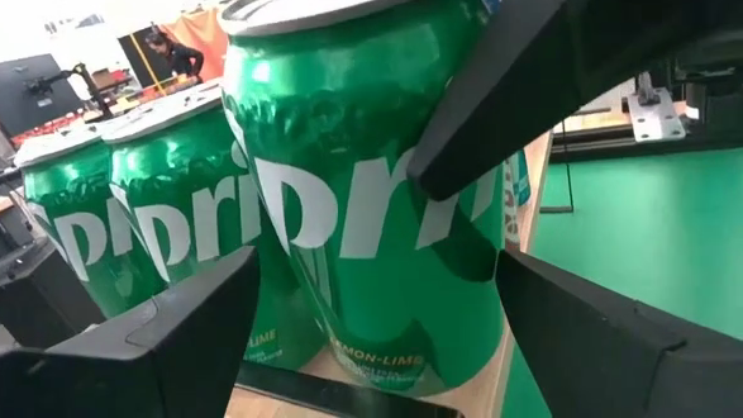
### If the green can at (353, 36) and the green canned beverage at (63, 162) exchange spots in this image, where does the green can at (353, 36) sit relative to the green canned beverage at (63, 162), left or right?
Left

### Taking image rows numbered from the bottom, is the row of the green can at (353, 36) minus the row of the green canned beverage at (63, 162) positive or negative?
Positive

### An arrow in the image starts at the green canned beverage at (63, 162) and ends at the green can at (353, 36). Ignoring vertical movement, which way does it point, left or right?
Right

